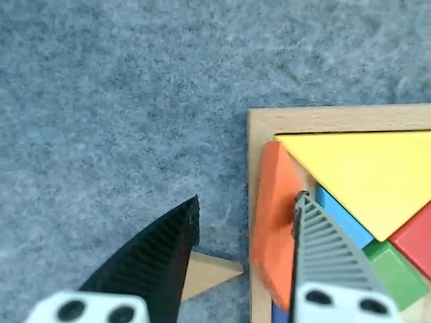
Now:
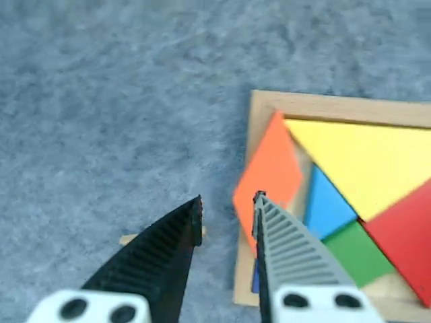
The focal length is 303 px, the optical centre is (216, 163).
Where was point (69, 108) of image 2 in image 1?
[122, 75]
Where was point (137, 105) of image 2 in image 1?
[203, 100]
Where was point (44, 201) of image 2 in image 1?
[44, 172]
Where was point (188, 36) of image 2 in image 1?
[291, 47]
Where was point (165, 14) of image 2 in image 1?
[275, 15]
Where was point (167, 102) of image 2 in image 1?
[237, 109]
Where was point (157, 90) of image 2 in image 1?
[233, 93]
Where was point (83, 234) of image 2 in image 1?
[75, 225]
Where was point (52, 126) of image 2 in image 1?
[93, 88]
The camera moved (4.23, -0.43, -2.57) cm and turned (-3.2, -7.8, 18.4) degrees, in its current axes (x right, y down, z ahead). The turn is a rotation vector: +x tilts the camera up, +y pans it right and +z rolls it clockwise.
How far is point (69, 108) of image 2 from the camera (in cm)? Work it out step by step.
Match in image 1: (122, 75)
Lens distortion: small
Corrected for the turn = (122, 75) rotated by (3.2, 7.8, -18.4) degrees = (139, 88)
Shift in x = 139 - 69 = 70 px
Pixels from centre = 139 - 216 = -77 px
Depth = (focal length × move right - pixels from centre × move ahead) / shift = (303 × 4.23 - (-77) × (-2.57)) / 70 = (1281.69 - 197.89) / 70 = 1083.8 / 70 = 15.5 cm
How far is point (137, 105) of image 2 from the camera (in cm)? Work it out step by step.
Match in image 1: (203, 100)
Lens distortion: small
Corrected for the turn = (203, 100) rotated by (3.2, 7.8, -18.4) degrees = (222, 83)
Shift in x = 222 - 137 = 85 px
Pixels from centre = 222 - 216 = 6 px
Depth = (focal length × move right - pixels from centre × move ahead) / shift = (303 × 4.23 - 6 × (-2.57)) / 85 = (1281.69 - (-15.42)) / 85 = 1297.11 / 85 = 15.3 cm
